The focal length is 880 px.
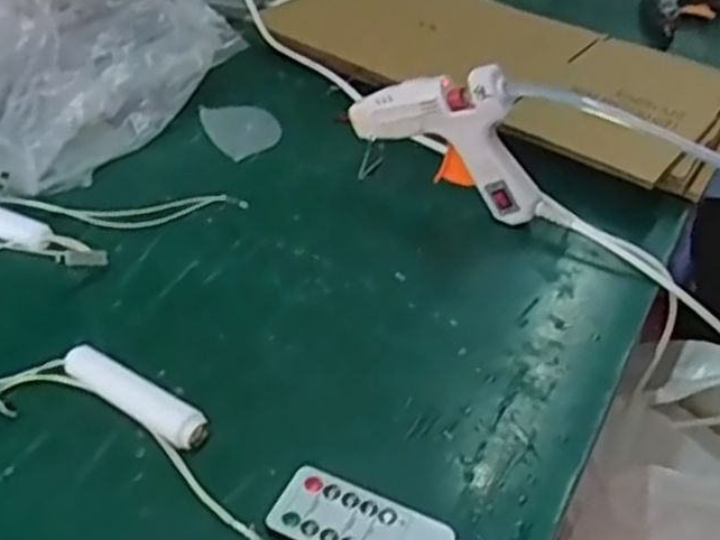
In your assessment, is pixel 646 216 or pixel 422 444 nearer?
pixel 422 444

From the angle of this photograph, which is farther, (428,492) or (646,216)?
(646,216)

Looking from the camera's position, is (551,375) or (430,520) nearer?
(430,520)

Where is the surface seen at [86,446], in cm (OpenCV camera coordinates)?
(-13.9, 9.0, 45.8)

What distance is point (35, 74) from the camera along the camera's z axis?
0.65m

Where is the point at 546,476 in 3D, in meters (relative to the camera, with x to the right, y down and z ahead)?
(0.096, 0.106, 0.449)

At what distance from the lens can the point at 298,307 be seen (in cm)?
53.6

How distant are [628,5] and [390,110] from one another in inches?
19.06

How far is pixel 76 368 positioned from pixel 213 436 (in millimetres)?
88

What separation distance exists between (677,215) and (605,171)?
64 millimetres

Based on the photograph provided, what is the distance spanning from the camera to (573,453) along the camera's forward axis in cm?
46.4

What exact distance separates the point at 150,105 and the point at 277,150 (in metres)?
0.10

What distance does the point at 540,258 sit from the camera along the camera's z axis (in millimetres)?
595

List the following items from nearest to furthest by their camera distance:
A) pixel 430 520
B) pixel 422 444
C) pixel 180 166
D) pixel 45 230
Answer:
pixel 430 520 < pixel 422 444 < pixel 45 230 < pixel 180 166

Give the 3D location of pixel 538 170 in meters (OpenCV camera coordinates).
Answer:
(0.127, -0.071, 0.617)

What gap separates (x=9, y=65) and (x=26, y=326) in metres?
0.25

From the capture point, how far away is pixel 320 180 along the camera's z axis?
64.2cm

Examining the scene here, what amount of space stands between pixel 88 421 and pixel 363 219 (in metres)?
0.24

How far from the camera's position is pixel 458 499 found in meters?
0.43

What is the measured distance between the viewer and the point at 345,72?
0.74 metres

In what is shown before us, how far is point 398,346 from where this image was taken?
1.696ft

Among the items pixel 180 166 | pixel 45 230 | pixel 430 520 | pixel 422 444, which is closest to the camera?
pixel 430 520

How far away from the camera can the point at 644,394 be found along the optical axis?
0.63 m
